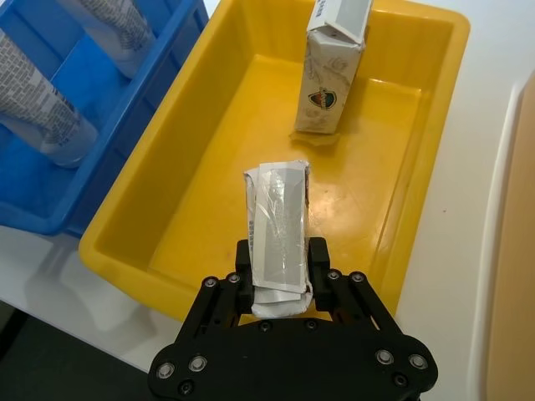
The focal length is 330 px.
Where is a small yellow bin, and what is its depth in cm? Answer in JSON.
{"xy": [209, 159], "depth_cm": 28.3}
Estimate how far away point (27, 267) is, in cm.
27.6
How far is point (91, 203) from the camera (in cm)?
23.0
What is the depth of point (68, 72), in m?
0.347
